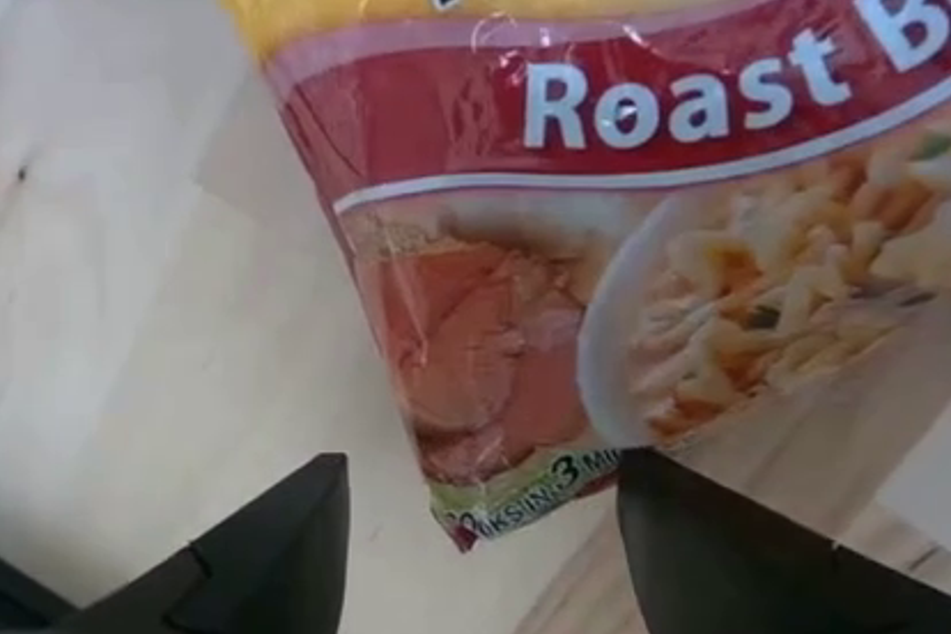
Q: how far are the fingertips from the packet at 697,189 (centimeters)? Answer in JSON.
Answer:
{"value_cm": 5.0}
